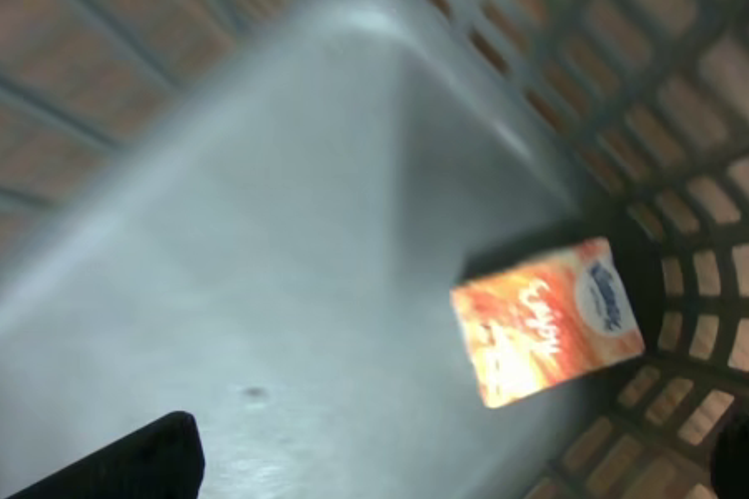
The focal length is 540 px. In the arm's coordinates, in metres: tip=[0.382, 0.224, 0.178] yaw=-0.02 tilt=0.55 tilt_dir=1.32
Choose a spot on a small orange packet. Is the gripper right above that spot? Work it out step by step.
Small orange packet: at (546, 320)
Going straight down, the gripper lands at: (402, 353)
Gap right in the image ≈ 0.058 m
Gap up in the image ≈ 0.016 m
Image right, in the arm's axes = (cos(yaw), sin(yaw)) = (cos(-0.02), sin(-0.02)) = (1.000, -0.020)
Image up, in the arm's axes = (-sin(yaw), cos(yaw)) = (0.020, 1.000)
Move = gap right × image right + gap up × image up = 0.058 × (1.000, -0.020) + 0.016 × (0.020, 1.000) = (0.058, 0.015) m
New position = tip + move = (0.382, 0.224) + (0.058, 0.015) = (0.440, 0.239) m
Distance to move = √(0.058² + 0.015²) = 0.060 m
Lined up (within 0.02 m)? 0.060 ≥ 0.02, so no
